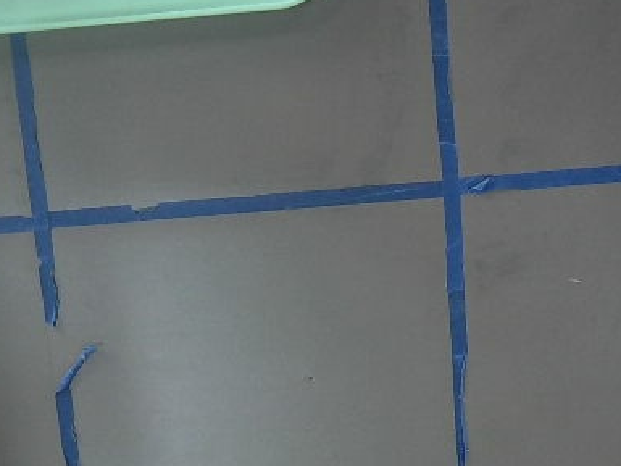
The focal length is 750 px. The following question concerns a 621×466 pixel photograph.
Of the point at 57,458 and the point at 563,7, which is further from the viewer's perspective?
the point at 57,458

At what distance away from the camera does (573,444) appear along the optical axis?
0.45m

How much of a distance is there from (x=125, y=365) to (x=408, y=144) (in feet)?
0.71

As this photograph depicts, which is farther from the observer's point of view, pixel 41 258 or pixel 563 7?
pixel 41 258

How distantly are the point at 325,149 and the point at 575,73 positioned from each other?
5.99 inches

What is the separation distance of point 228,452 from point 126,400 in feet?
0.23

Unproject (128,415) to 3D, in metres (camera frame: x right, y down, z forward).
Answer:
(-0.112, 0.112, 0.462)

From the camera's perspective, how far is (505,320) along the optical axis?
1.459 feet

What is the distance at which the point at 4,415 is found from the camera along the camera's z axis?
46.7cm

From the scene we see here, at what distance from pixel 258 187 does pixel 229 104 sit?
5.1 centimetres

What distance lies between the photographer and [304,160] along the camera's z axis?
1.465 feet

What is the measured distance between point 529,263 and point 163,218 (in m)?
0.22

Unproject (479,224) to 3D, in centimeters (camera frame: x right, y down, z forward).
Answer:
(10.1, -0.5, 44.2)

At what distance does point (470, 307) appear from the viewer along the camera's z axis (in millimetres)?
445

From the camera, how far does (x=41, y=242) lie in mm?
459

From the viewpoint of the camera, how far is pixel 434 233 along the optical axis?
44.4 cm

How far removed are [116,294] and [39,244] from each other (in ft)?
0.18

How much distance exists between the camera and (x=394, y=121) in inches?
17.39

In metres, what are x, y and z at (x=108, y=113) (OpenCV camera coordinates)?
(-0.116, -0.069, 0.452)

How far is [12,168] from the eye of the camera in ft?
1.50
